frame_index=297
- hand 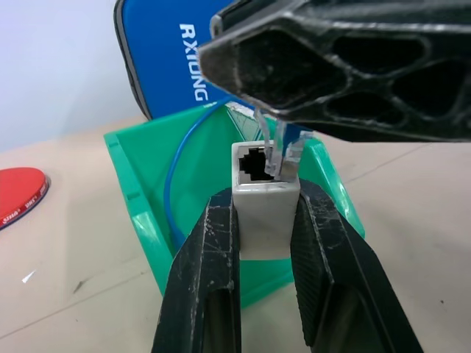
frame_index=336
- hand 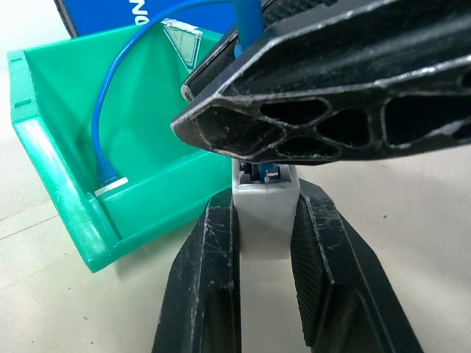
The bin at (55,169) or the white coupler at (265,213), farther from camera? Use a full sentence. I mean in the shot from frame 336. Looking at the bin at (55,169) and the white coupler at (265,213), the one further back is the bin.
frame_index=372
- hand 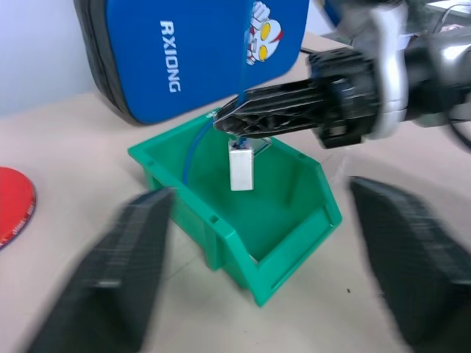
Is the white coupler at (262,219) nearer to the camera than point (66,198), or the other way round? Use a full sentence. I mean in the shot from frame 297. Of the white coupler at (262,219) and point (66,198), the one nearer the lens is the white coupler at (262,219).
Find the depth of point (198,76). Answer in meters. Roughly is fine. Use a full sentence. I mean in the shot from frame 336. Relative to the camera, point (198,76) sits at a depth of 0.08 metres.
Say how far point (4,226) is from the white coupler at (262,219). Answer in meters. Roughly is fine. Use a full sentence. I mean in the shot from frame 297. As the crow flies, point (4,226) to the white coupler at (262,219) is 0.31 metres.
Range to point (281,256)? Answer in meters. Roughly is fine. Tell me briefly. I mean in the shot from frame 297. The distance between the lens and point (281,256) is 0.09 metres.
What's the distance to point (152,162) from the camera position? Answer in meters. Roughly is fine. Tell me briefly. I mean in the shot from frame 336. The camera sees point (152,162) at a depth of 0.20 metres.
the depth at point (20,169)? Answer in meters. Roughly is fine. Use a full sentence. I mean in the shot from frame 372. The estimated depth of point (20,169) from the camera is 0.35 metres.
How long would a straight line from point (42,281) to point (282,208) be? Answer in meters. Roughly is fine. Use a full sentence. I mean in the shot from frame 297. Taking depth into account, point (42,281) and point (282,208) are 0.21 metres apart.
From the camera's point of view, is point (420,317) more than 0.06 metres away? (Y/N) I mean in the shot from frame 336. Y
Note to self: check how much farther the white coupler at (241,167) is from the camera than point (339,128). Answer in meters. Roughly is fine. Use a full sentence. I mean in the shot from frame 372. Relative to the camera, the white coupler at (241,167) is deeper than point (339,128) by 0.03 metres.
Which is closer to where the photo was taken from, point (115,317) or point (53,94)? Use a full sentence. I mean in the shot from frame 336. Measured from the camera, the closer of point (115,317) and point (53,94) is point (115,317).
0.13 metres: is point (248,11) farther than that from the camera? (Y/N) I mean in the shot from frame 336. N
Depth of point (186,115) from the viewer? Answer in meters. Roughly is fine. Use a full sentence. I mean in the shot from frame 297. Relative to the camera, point (186,115) sits at a depth of 0.25 metres.
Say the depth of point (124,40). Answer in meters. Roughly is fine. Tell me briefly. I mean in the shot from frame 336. The range from the camera to point (124,40) is 0.21 metres.
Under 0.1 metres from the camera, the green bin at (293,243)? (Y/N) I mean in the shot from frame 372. N
